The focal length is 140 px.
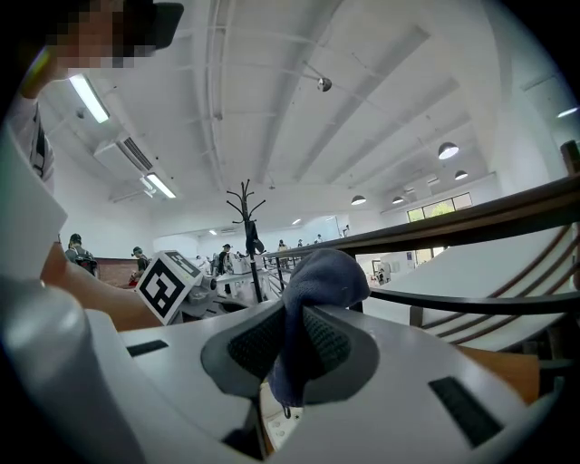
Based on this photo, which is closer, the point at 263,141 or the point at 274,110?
the point at 274,110

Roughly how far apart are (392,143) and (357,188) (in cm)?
291.8

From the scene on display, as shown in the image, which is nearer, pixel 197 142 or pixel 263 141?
pixel 197 142

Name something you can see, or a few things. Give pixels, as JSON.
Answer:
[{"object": "dark blue cloth", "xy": [323, 273]}]

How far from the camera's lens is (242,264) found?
7.438 ft

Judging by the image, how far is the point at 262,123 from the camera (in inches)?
105.19

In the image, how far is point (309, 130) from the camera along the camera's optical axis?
317.1 centimetres

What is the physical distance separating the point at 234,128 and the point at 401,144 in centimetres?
508.9

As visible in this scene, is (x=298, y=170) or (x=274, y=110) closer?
(x=274, y=110)

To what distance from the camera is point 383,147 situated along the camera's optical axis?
11.728 ft

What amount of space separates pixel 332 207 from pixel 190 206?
570.8cm

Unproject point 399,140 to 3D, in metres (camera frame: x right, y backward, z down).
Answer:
(3.453, -3.180, -3.066)

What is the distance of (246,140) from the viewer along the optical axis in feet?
9.974

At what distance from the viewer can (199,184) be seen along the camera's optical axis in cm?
405.6

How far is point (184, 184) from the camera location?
12.335 feet

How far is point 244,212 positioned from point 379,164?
18.495ft

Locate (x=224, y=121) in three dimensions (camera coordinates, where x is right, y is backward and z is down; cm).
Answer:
(-145.5, -231.0, -248.3)

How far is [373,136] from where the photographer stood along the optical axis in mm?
3322
